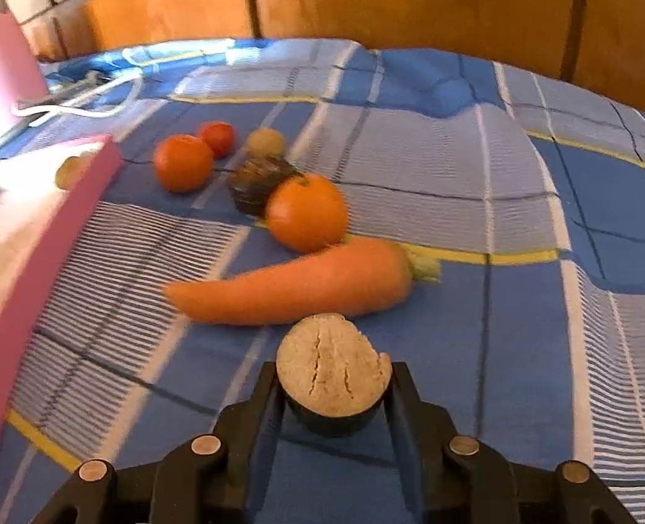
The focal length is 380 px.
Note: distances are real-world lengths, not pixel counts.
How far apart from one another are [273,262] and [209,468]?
0.422ft

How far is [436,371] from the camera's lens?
0.141 metres

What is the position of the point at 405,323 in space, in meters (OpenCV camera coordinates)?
(0.035, 0.026, 0.158)

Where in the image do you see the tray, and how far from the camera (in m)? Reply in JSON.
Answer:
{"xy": [7, 309], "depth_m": 0.139}

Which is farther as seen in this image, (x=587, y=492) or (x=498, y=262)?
(x=498, y=262)

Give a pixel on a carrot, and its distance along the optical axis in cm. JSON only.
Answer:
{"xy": [299, 286], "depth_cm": 15.0}

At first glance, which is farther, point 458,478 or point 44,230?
point 44,230

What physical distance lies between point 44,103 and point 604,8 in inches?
29.27

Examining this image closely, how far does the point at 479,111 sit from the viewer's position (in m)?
0.261

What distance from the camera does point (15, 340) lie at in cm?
14.3

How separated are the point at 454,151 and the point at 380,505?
223 millimetres

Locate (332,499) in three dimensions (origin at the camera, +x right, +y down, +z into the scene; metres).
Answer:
(0.003, 0.078, 0.109)

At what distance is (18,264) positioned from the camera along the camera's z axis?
0.646 feet

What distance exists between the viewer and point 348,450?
121 mm

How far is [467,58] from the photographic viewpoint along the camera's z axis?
1.131ft

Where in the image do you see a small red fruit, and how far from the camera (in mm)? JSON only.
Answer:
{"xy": [218, 137], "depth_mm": 256}

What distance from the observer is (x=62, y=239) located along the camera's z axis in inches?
7.52

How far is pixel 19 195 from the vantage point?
25.8 centimetres

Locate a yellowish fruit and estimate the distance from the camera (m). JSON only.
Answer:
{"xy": [266, 142], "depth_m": 0.244}

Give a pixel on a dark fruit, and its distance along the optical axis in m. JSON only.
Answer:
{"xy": [258, 182], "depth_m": 0.207}

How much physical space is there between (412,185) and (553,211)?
0.087m

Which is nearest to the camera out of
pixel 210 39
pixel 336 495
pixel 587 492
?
pixel 587 492
